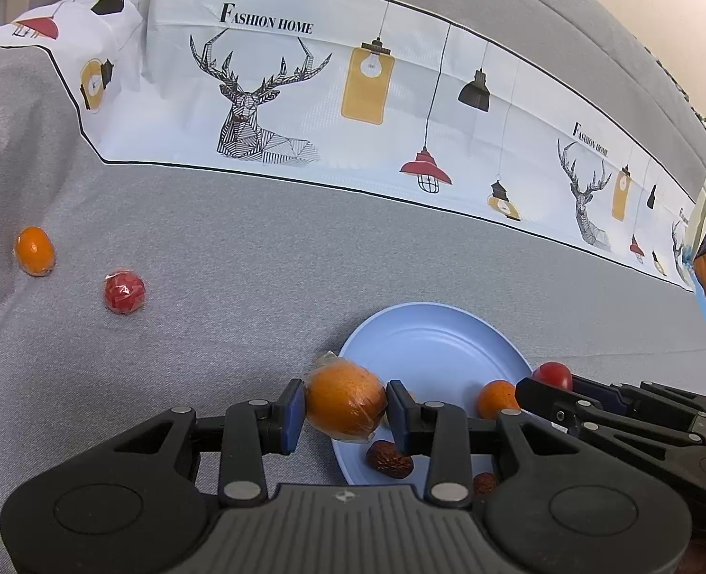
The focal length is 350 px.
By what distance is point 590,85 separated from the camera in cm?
47.7

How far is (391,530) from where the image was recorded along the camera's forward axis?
0.161 feet

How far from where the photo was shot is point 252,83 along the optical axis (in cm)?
39.7

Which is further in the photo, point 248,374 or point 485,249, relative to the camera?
point 485,249

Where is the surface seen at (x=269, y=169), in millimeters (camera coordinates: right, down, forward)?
(-94, -135, 380)

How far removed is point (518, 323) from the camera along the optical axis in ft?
1.167

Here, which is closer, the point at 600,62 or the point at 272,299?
the point at 272,299

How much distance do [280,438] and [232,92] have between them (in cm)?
44.3

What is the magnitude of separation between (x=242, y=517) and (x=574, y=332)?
1.474ft

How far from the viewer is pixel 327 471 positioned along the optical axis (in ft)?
0.677

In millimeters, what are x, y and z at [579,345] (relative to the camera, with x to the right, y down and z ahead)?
(284, 69, 372)

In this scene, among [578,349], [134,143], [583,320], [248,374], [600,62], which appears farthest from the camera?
[600,62]

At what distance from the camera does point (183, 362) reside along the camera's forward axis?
0.722 ft

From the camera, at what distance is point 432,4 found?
38.3 centimetres

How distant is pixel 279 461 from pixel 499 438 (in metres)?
0.160

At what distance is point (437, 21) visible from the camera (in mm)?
399

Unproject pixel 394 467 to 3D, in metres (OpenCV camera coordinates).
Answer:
(0.027, 0.116, 0.205)

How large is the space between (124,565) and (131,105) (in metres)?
0.489

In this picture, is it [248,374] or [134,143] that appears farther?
[134,143]

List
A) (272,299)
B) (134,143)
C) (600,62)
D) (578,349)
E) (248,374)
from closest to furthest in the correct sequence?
(248,374)
(272,299)
(134,143)
(578,349)
(600,62)

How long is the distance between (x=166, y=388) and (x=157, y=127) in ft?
1.081

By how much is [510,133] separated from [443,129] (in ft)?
0.421

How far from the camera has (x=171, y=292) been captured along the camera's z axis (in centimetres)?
25.0
